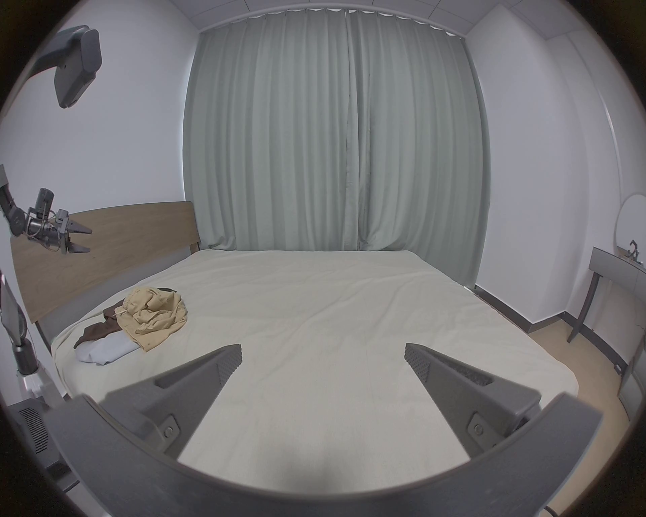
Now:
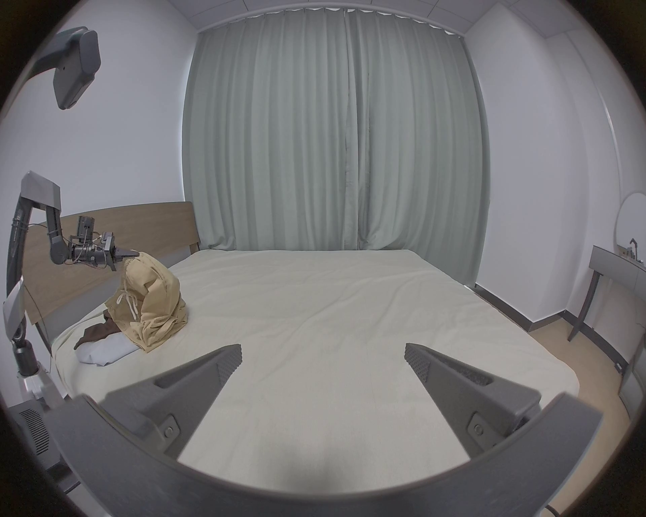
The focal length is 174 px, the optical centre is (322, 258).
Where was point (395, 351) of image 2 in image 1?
[394, 351]
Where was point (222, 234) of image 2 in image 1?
[222, 234]
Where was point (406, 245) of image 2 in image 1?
[406, 246]
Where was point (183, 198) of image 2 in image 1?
[183, 198]
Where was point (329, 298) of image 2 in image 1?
[329, 298]
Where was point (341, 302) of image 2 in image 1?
[341, 302]
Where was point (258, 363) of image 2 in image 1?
[258, 363]
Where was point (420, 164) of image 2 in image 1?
[420, 165]
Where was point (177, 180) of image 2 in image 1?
[177, 180]
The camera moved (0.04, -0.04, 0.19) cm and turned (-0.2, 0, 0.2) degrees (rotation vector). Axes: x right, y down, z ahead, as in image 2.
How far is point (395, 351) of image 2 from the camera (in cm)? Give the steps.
Same point in image 1: (394, 351)
Lens distortion: too large to triangulate
Depth ≈ 41.6 cm
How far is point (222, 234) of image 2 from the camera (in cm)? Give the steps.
Same point in image 1: (222, 234)
Lens distortion: too large to triangulate
Depth ≈ 145.6 cm
